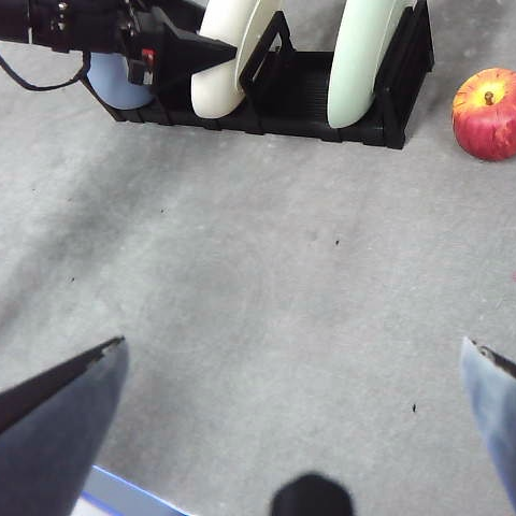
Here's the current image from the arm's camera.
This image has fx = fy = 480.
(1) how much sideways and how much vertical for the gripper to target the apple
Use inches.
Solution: Right: 6.2in and up: 1.8in
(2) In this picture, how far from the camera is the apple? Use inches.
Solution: 15.7in
